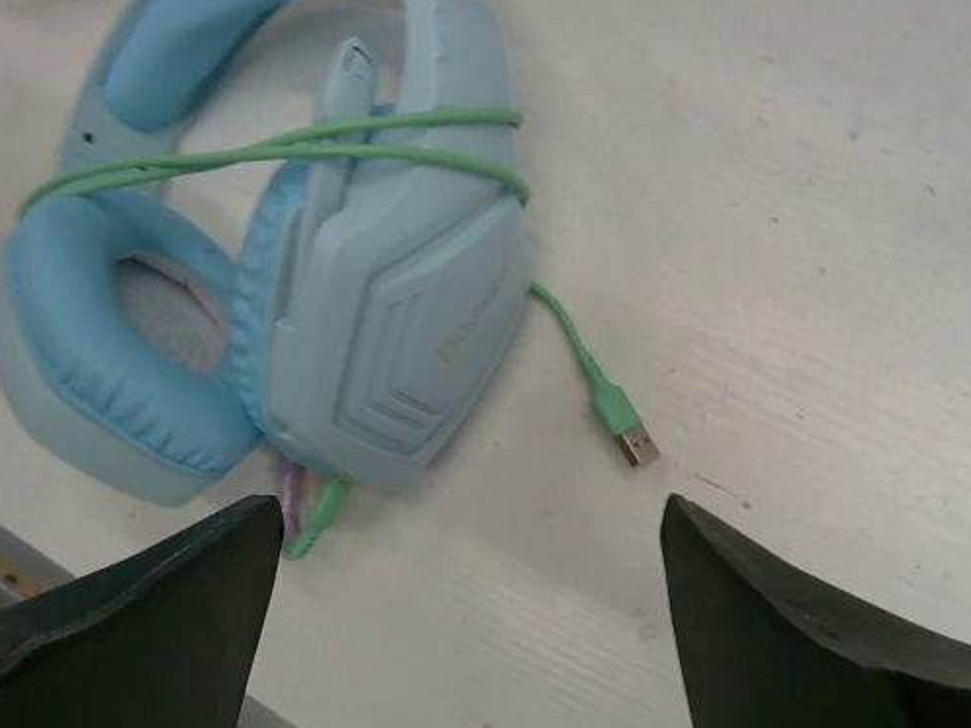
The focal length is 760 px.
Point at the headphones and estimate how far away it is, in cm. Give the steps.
Pixel: (148, 354)
Edge pixels: (16, 230), (523, 230)
Apparent span = 523 - 16 = 507 px
Physical span ≈ 15.1 cm
Distance from the camera = focal length × physical span / apparent span = 760 × 15.1 / 507 = 22.6 cm
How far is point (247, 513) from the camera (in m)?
0.14
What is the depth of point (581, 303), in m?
0.28
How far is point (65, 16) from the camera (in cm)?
34.2
